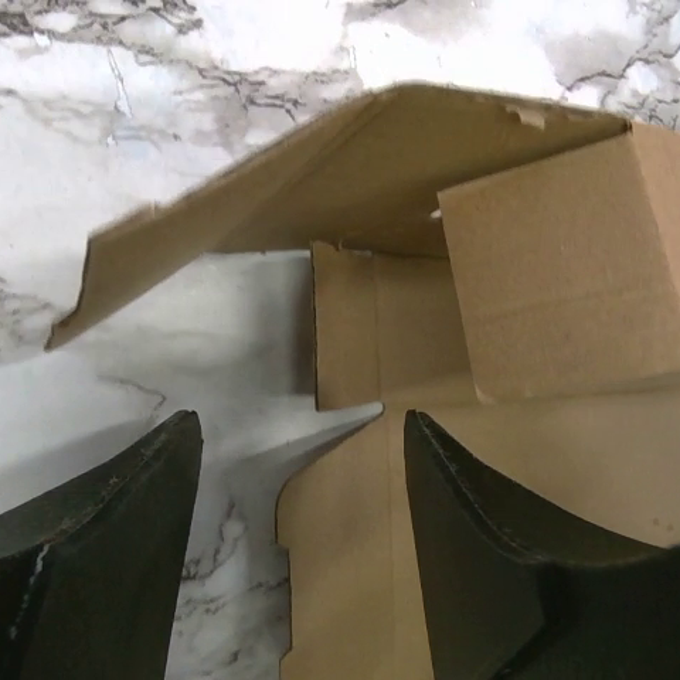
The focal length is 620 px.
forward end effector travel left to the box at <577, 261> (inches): 0.2
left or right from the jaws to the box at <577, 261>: right
